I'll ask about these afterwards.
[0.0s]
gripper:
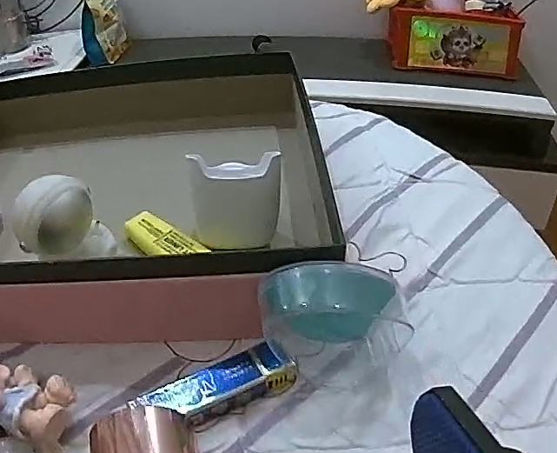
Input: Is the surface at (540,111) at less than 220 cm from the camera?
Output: Yes.
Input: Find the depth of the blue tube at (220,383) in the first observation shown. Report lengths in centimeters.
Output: About 24.2 cm.
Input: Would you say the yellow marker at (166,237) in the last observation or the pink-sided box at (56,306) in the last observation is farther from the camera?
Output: The yellow marker.
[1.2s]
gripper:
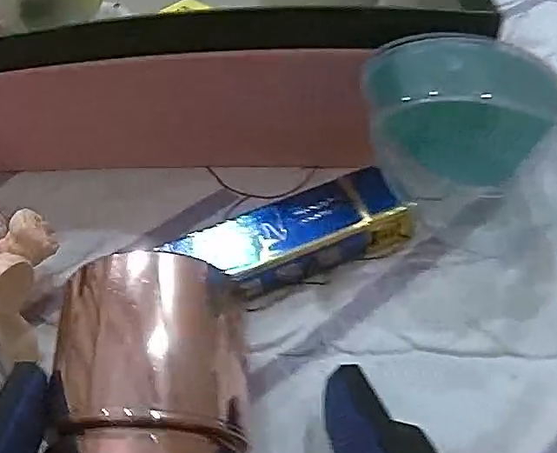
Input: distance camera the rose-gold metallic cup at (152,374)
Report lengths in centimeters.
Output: About 9.8 cm.
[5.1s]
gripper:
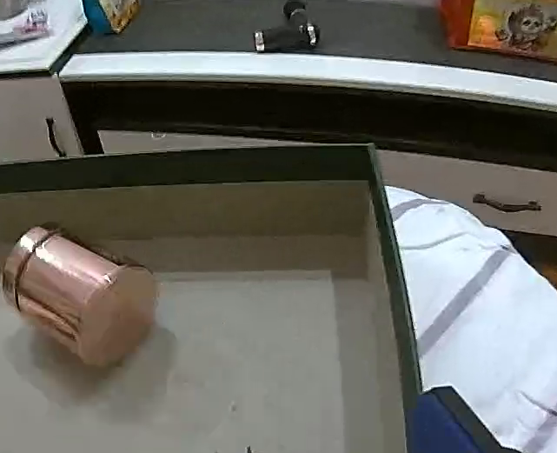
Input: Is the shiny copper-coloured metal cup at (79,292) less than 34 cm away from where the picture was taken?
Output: Yes.
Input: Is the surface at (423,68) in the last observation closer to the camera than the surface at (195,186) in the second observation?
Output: No.
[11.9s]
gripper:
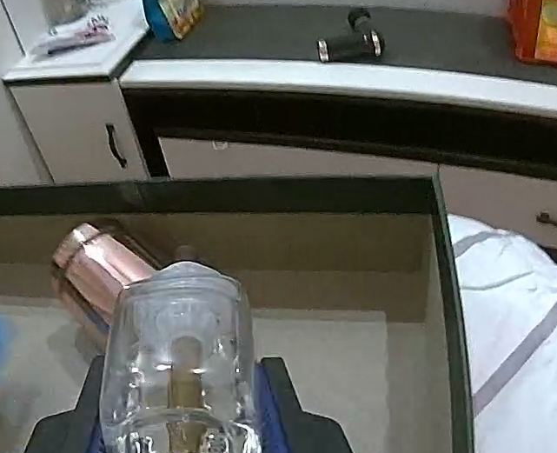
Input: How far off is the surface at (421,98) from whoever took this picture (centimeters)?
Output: About 89.6 cm.
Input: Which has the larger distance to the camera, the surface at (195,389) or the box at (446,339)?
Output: The box at (446,339).
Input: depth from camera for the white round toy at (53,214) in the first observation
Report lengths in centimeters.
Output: About 25.8 cm.
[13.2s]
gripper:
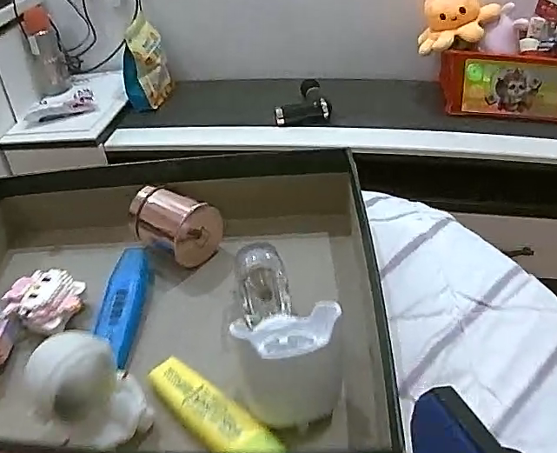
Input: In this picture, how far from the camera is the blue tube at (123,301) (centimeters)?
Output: About 32.4 cm.
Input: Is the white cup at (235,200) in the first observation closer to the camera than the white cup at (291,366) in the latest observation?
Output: No.
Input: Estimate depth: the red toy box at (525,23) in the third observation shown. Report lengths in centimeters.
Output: About 94.6 cm.
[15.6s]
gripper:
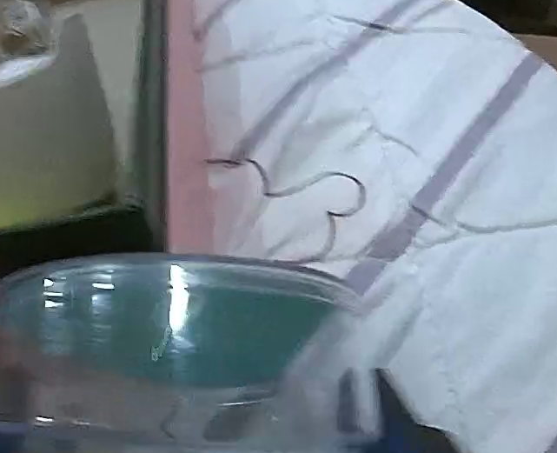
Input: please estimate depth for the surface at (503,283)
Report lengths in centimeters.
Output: About 13.3 cm.
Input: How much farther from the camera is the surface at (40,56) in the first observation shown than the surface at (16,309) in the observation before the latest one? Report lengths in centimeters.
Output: 91.3 cm.
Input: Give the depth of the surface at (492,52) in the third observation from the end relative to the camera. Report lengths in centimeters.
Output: About 98.3 cm.
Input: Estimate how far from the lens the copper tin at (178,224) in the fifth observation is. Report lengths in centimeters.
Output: About 34.5 cm.
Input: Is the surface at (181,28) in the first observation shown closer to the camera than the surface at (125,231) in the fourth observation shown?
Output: No.
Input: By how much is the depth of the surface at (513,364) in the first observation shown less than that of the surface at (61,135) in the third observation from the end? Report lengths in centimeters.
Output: 91.9 cm.
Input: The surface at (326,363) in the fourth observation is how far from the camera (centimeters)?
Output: About 21.4 cm.
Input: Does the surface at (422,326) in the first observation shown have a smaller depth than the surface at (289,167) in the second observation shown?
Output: No.
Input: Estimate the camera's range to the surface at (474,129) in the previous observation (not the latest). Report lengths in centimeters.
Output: About 114.1 cm.
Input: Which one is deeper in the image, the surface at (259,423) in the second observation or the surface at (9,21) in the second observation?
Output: The surface at (9,21) in the second observation.
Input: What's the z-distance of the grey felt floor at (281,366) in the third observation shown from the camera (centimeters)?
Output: About 22.0 cm.
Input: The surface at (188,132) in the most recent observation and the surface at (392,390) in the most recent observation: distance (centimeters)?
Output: About 8.0 cm.
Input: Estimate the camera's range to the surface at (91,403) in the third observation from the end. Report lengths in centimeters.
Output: About 9.7 cm.
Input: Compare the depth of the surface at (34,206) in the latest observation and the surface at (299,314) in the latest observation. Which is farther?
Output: The surface at (34,206) in the latest observation.
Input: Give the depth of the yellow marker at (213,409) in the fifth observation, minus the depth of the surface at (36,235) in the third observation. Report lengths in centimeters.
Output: 4.7 cm.
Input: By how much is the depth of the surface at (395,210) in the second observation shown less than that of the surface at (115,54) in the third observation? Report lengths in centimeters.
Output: 89.7 cm.
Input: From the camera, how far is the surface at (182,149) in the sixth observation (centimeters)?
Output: About 12.1 cm.
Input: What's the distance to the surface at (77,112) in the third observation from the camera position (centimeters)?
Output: About 109.3 cm.
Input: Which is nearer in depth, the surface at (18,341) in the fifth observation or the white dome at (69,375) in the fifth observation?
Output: The white dome at (69,375) in the fifth observation.
